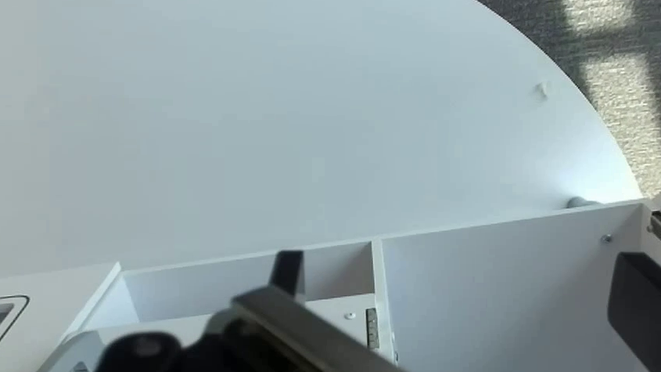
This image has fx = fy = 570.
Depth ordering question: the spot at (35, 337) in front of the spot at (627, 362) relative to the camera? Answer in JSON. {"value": true}
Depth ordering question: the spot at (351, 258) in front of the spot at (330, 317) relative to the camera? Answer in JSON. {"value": false}
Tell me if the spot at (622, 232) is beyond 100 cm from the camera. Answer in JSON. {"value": false}
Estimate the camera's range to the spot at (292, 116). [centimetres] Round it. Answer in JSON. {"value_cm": 58}
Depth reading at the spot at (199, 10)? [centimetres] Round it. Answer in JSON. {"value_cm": 55}
